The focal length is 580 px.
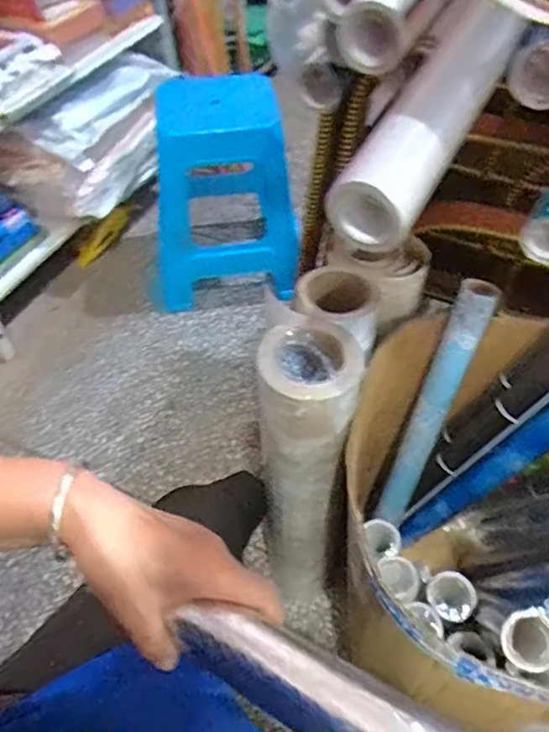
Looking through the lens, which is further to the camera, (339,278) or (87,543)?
(339,278)

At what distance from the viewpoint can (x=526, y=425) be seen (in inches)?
30.82

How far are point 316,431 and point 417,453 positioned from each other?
29.0 centimetres

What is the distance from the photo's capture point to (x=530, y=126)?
0.713m

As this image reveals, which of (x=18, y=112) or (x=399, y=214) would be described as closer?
(x=399, y=214)

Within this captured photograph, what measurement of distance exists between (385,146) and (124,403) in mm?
1135

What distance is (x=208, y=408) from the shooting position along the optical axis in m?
1.364

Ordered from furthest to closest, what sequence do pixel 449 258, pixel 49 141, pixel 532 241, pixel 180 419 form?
pixel 49 141 > pixel 180 419 > pixel 449 258 > pixel 532 241

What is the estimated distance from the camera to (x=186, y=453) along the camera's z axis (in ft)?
4.168

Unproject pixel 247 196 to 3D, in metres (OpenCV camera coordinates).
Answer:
(-0.093, -0.581, 1.973)

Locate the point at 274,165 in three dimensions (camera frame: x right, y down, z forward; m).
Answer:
(0.001, -0.520, 1.499)

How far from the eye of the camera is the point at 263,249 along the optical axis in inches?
63.11

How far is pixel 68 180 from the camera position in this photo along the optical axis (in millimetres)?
1507

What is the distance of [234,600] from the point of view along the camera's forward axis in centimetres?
34.2

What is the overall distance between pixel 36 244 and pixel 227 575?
56.71 inches

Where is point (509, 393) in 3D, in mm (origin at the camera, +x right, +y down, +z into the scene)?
(326, 38, 799)

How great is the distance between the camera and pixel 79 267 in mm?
1692

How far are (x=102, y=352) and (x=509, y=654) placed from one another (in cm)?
120.0

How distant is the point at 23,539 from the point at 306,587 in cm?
75.4

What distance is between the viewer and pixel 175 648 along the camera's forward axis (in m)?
0.352

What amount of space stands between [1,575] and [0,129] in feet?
3.283

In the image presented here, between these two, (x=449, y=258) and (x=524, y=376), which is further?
(x=449, y=258)

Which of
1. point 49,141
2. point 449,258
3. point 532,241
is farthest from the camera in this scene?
point 49,141
